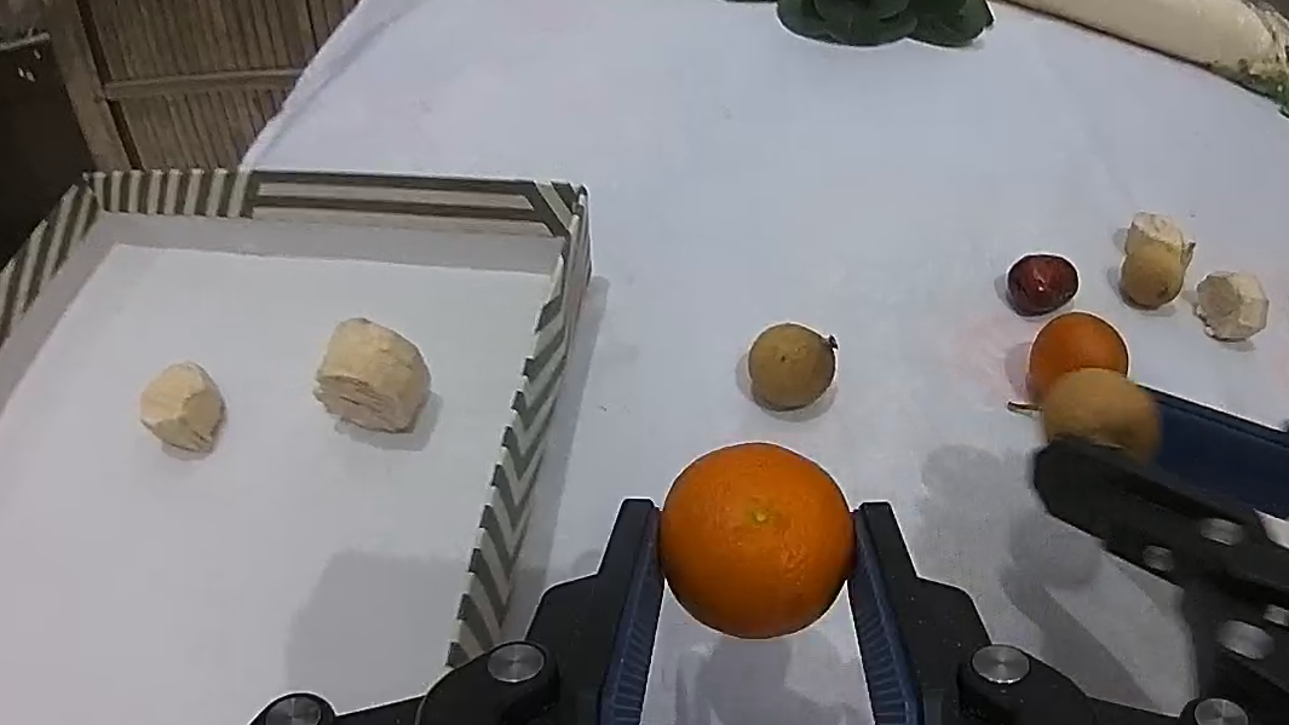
Does the small orange near <758, 529> measure wider than 3 inches? (Y/N) N
The small orange near <758, 529> doesn't move. Which way, right or left, does the striped tray near <461, 206> need to travel in the image to reach it? right
With the striped tray near <461, 206> as the fixed target, is the small orange near <758, 529> moved down or up in the image? up
